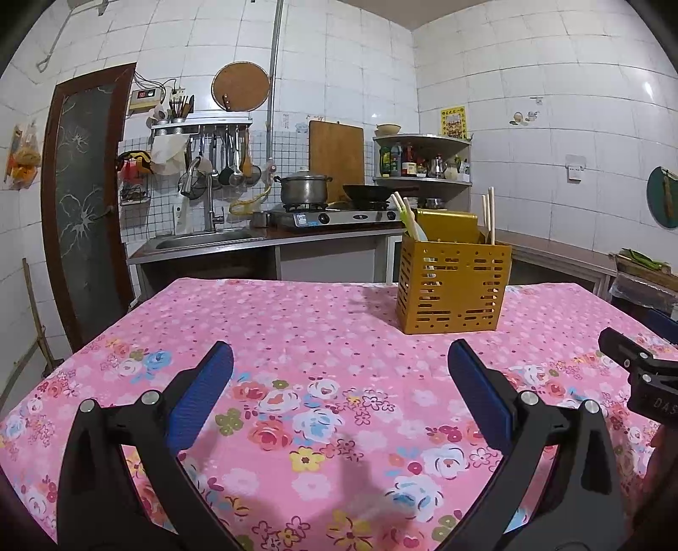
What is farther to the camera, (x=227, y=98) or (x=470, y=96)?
(x=470, y=96)

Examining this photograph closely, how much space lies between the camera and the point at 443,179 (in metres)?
1.656

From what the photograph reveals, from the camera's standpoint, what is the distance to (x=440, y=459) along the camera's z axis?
15.0cm

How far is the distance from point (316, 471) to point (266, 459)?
3.8 centimetres

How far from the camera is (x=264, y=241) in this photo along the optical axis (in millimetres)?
995

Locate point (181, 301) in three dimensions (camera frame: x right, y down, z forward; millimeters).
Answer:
(-285, 57, 409)

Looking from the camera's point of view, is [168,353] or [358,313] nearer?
[168,353]

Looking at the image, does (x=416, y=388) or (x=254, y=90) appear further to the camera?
(x=254, y=90)

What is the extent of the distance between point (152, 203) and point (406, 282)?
4.784ft

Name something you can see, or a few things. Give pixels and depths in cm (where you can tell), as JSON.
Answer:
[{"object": "table", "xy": [297, 322], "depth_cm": 36.5}, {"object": "yellow slotted caddy", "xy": [451, 288], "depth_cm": 32.6}, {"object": "stove", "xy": [335, 216], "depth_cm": 121.9}, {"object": "sink", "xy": [204, 240]}, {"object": "wok", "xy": [367, 193], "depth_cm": 145.6}, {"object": "pot", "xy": [303, 189], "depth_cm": 123.9}]

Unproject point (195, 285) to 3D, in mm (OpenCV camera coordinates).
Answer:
(-295, 32, 483)

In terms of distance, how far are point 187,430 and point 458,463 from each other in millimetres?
187

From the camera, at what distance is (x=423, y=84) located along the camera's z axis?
6.041 ft

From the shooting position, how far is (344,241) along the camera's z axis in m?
1.278

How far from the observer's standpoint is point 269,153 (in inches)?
56.21

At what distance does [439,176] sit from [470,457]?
1.863 metres

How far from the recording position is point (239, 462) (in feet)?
0.474

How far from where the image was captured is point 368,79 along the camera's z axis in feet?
5.444
